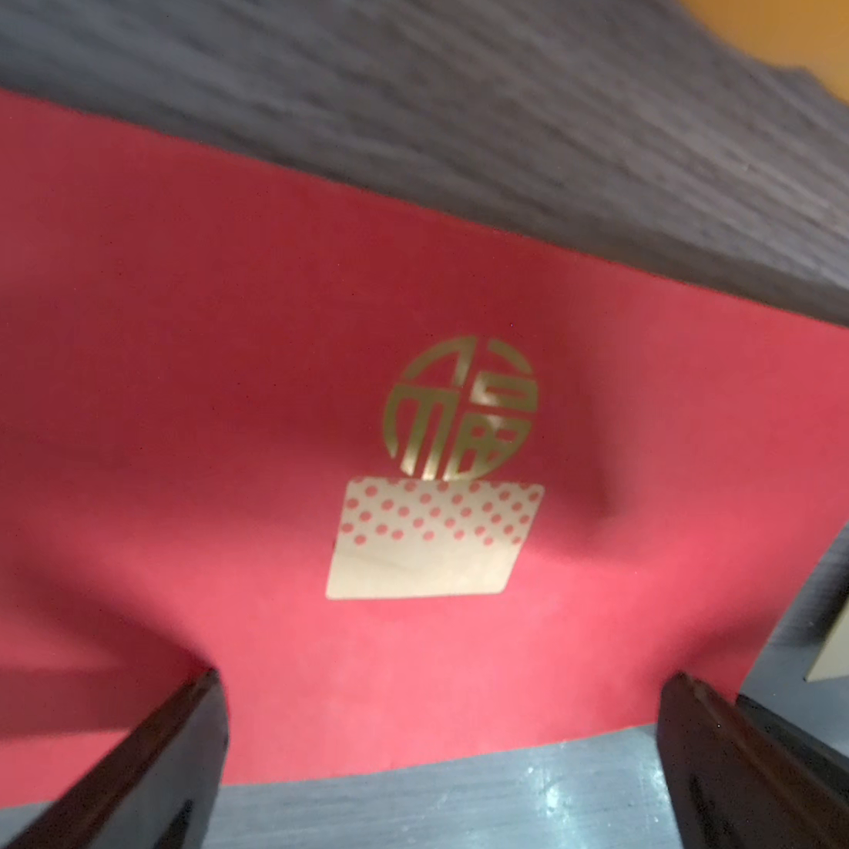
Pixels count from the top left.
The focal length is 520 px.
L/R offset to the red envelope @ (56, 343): left by 1.7 inches
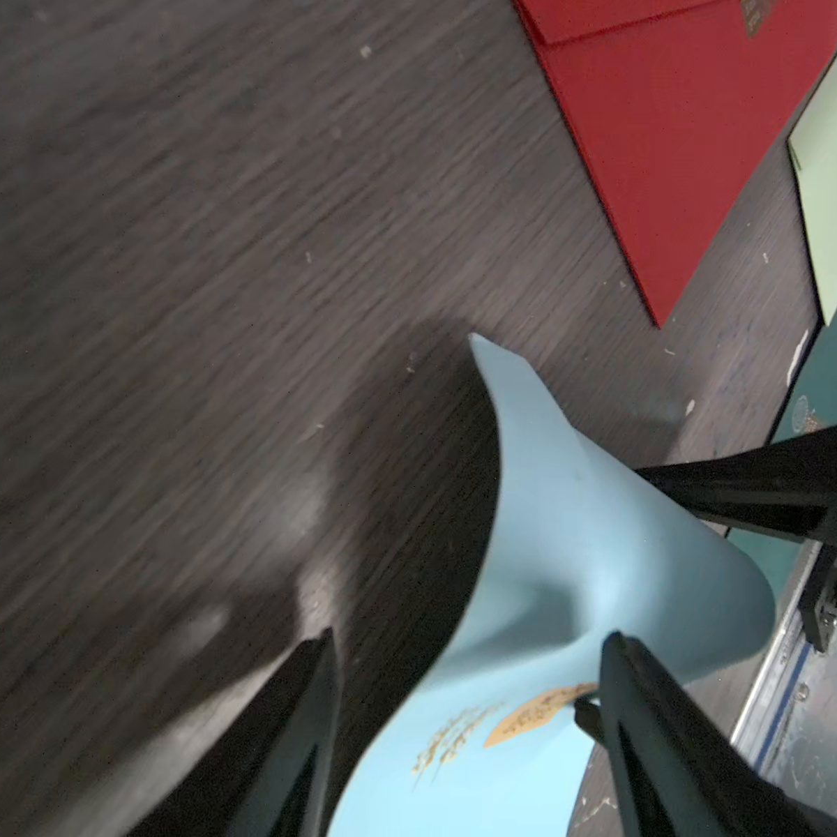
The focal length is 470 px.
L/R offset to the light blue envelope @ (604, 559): right by 1.2 inches
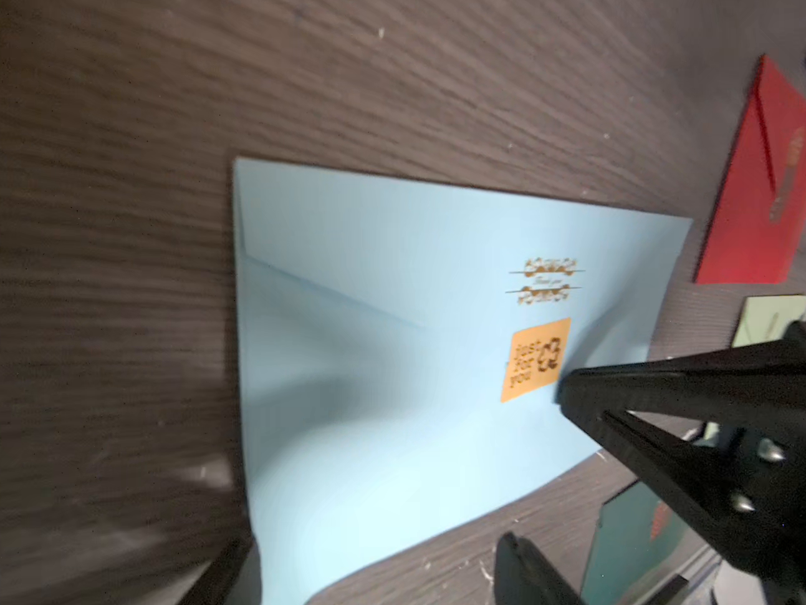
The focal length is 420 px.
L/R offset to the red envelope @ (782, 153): right by 10.3 inches
